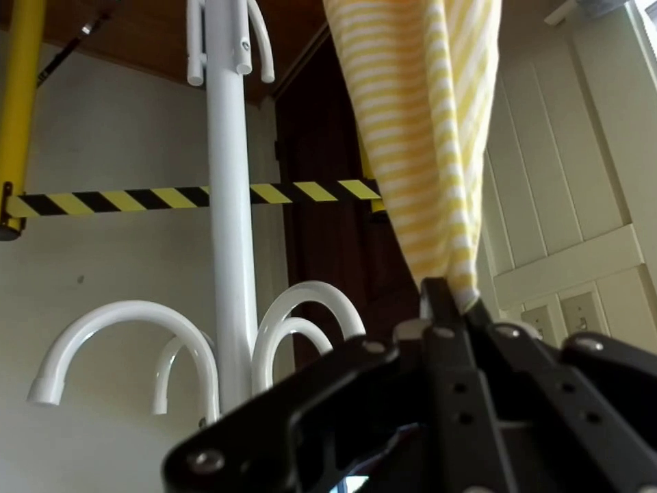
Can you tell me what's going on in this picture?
A black gripper is holding a yellow-and-white striped cloth beside a white stand with curved hooks, with black and yellow barrier tape behind it.

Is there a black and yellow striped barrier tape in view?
Yes, a black and yellow striped tape stretches across the background.

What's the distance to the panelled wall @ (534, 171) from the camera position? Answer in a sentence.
The distance from the camera to the panelled wall @ (534, 171) is 1.12 metres.

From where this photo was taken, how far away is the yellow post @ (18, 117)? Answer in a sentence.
The distance between the lens and the yellow post @ (18, 117) is 1.18 metres.

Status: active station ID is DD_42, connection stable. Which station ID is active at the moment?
The active station ID is DD_42.

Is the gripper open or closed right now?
Closed on the cloth.

